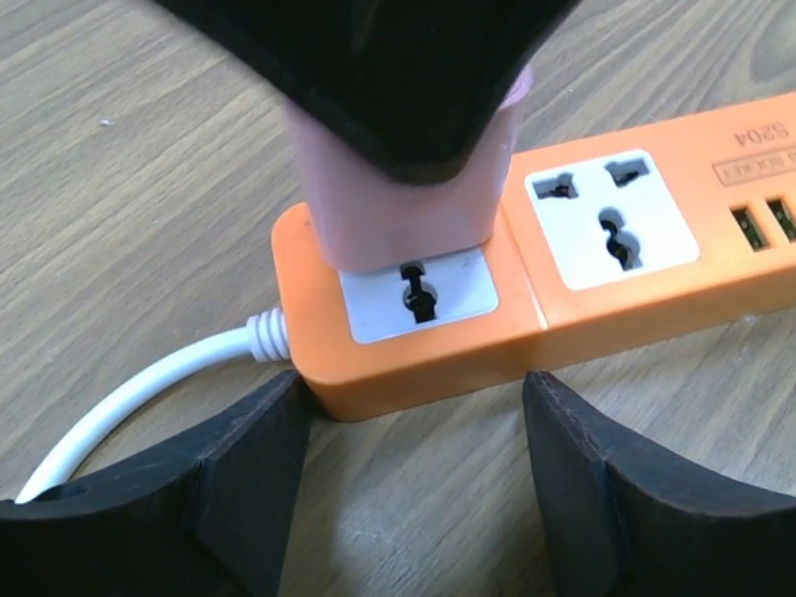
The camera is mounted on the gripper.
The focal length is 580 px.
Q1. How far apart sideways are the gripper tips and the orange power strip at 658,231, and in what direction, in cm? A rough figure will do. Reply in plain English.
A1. It comes to 6 cm to the right.

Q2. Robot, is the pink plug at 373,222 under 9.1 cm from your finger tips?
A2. yes

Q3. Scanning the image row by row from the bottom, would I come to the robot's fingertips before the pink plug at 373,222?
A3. Yes.

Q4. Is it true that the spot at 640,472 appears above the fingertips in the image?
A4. No.

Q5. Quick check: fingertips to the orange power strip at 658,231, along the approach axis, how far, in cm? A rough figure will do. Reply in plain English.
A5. Still 2 cm.

